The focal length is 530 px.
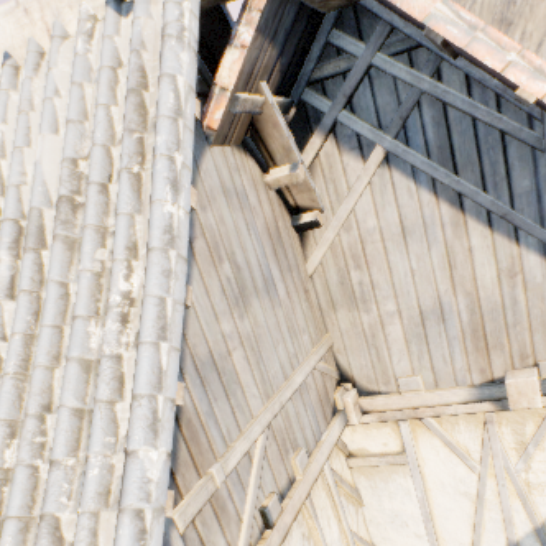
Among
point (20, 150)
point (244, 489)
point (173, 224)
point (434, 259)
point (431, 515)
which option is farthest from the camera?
point (431, 515)

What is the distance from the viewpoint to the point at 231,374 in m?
2.84

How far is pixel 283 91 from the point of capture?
3.62 metres

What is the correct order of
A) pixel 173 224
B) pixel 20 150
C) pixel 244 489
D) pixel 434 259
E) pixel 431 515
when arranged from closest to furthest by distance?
pixel 173 224 < pixel 244 489 < pixel 20 150 < pixel 434 259 < pixel 431 515

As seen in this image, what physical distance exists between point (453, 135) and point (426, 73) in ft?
1.30

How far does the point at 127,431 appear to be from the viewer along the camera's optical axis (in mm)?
1944

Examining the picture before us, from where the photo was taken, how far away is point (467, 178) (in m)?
3.42

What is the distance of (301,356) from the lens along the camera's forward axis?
3643 millimetres

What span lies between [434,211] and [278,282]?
1156 millimetres

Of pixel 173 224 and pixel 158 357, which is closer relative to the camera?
pixel 158 357

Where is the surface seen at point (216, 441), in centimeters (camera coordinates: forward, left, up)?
(259, 28, -85)

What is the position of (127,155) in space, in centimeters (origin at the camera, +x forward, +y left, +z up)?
(248, 59, 47)

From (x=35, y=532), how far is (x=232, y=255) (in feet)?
5.57

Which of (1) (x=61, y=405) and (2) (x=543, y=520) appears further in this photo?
(2) (x=543, y=520)

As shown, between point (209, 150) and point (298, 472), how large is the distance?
1.97 m

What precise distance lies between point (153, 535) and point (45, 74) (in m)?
2.47

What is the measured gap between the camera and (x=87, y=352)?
7.26 ft

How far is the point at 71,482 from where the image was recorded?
197 centimetres

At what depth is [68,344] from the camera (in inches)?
91.7

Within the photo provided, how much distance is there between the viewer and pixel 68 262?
251 cm

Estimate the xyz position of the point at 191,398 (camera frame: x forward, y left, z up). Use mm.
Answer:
(2504, 376, -604)

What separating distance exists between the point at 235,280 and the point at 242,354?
1.39 feet

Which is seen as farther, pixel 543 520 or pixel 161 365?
pixel 543 520
